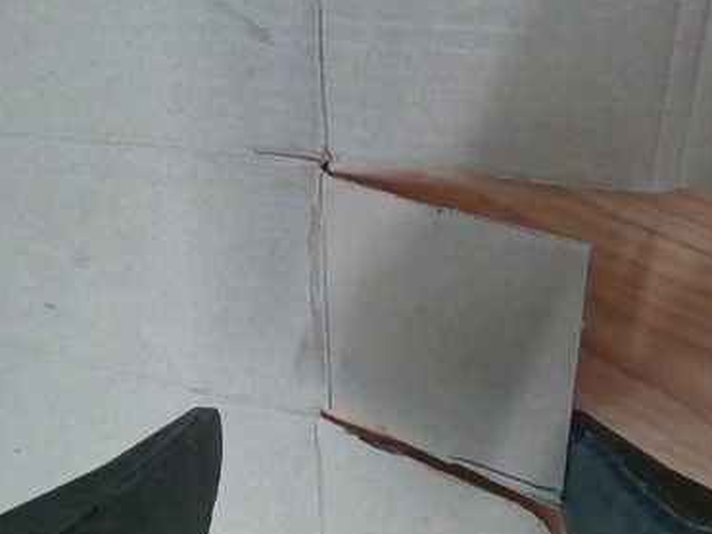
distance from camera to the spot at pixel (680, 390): 14 cm.
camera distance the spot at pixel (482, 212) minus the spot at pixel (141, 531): 4 cm.
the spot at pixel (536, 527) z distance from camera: 16 cm.
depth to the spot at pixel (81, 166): 17 cm.
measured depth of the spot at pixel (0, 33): 17 cm.
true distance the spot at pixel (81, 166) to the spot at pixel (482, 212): 9 cm.
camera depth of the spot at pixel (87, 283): 18 cm.
